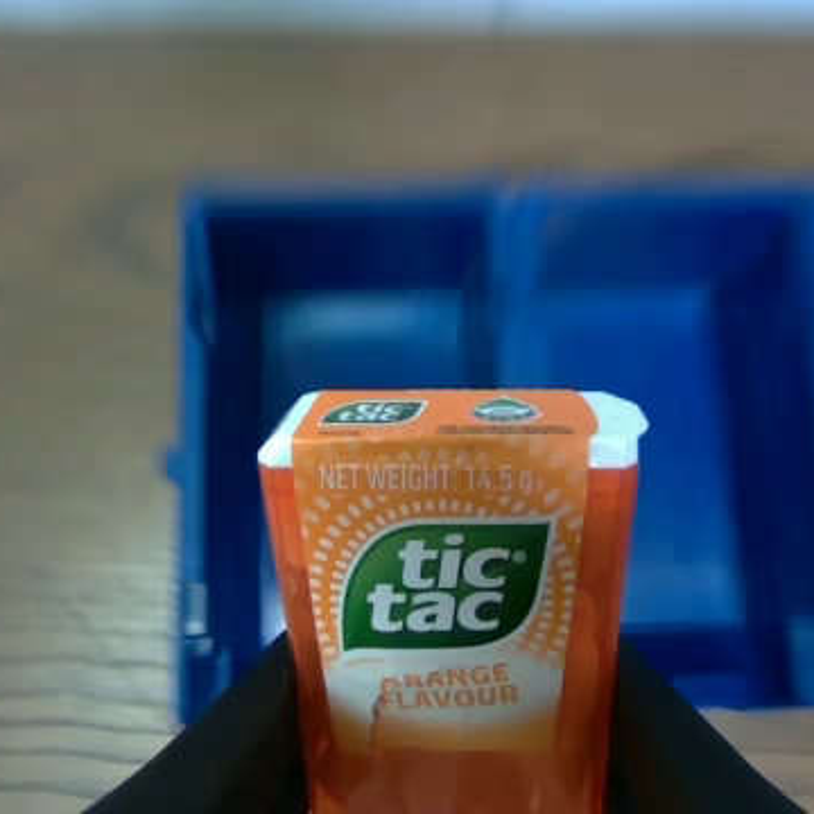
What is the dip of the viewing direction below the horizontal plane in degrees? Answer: Around 78°.
